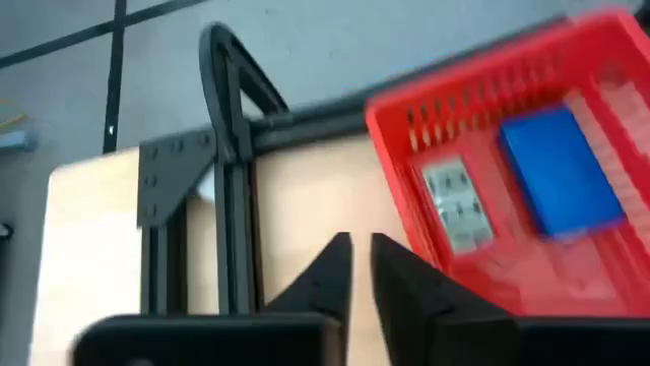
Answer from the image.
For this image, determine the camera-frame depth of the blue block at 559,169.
16.0 cm
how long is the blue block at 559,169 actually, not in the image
6.2 cm
